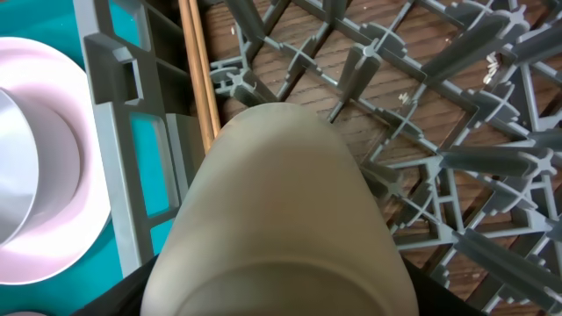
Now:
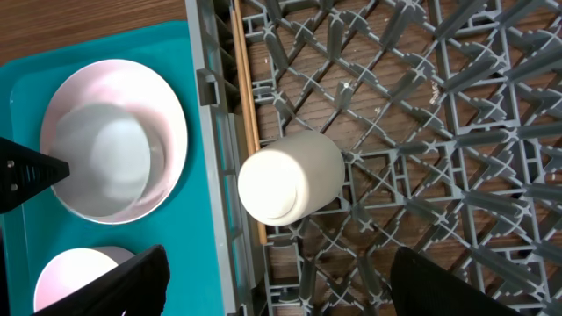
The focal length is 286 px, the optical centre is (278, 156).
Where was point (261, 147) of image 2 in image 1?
hidden
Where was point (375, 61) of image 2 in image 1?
[400, 19]
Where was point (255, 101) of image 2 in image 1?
[216, 91]
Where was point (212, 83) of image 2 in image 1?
[128, 64]
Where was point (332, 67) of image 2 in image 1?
[331, 35]
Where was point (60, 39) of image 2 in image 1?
out of view
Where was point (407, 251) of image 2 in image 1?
on the gripper
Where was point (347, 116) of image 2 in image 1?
[357, 108]
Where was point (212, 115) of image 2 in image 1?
[122, 121]
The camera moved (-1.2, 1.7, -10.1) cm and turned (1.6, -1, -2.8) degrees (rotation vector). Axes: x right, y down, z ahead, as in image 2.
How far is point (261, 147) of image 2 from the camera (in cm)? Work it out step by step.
Same point in image 1: hidden, so can't triangulate
Depth by eye ~ 30.3 cm
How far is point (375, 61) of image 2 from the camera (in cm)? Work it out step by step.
Same point in image 1: (400, 19)
Lens distortion: small
With the camera's turn undone = (400, 19) rotated by (-1.6, 1, 2.8) degrees = (411, 34)
Disparity in x = 411 - 375 = 36 px
Pixels from centre = 411 - 278 = 133 px
Depth = (focal length * move right - pixels from centre * move ahead) / disparity = (286 * (-1.2) - 133 * (-10.1)) / 36 = (-343.2 - (-1343.3)) / 36 = 1000.1 / 36 = 27.8 cm
